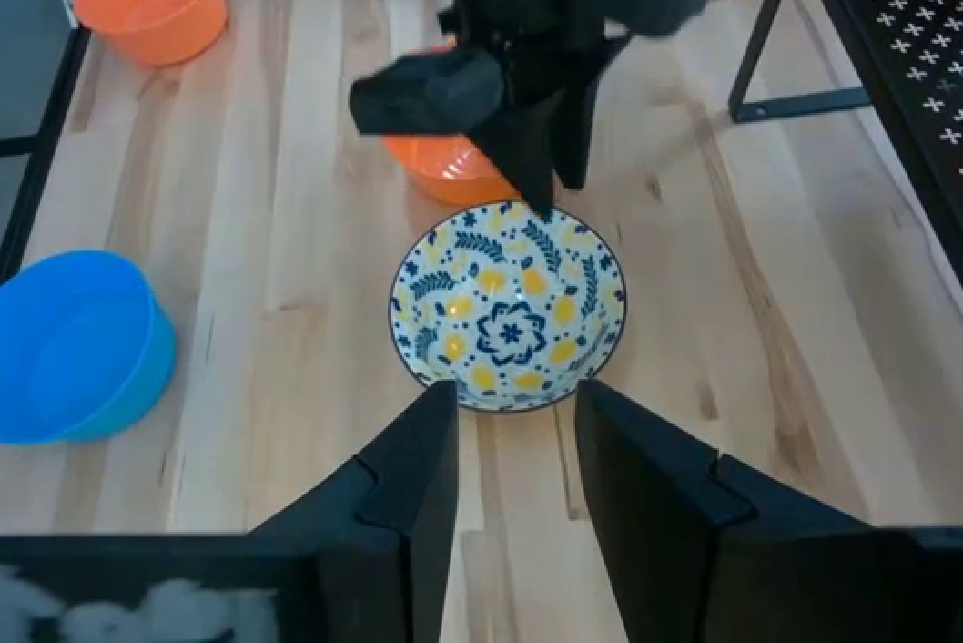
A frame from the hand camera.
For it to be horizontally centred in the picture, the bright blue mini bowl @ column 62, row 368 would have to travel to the right.
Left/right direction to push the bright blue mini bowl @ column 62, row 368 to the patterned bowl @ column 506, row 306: right.
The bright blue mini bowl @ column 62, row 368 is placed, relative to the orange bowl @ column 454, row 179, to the left in this shot.
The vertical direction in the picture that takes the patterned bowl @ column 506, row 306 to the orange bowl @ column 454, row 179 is up.
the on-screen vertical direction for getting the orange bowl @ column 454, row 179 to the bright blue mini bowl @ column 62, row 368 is down
